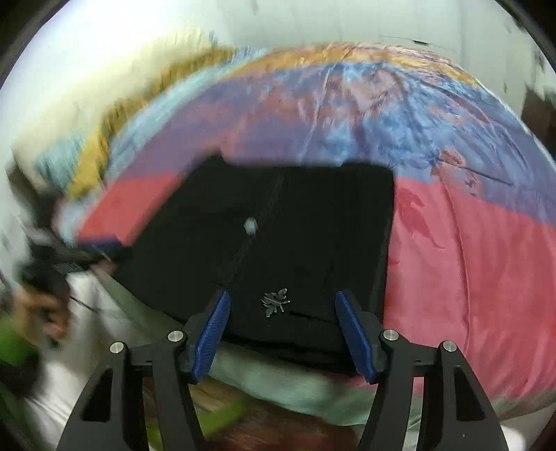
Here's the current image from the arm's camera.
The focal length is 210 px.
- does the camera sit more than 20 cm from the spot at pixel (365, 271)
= No.
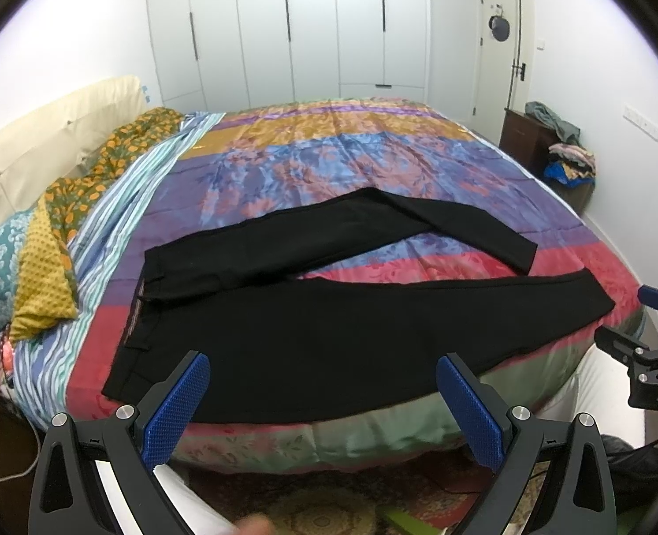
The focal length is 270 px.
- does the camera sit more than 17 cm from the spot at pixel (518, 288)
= Yes.
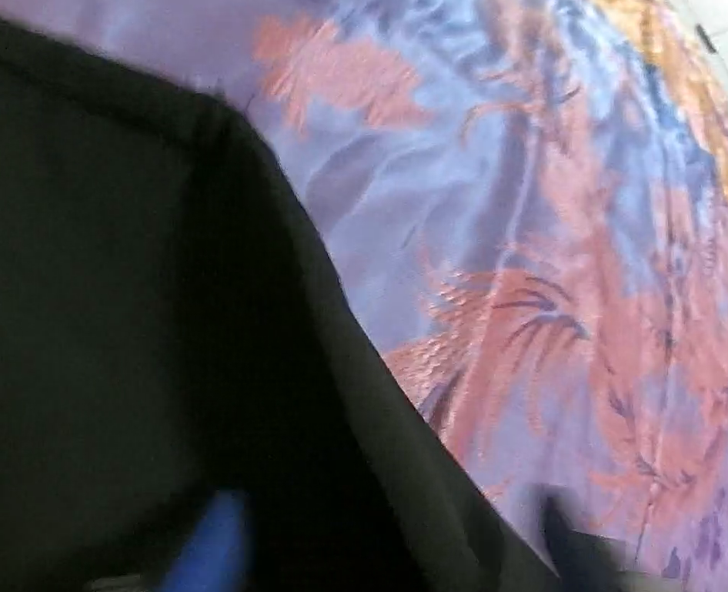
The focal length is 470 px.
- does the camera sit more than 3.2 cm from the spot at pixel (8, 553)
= Yes.
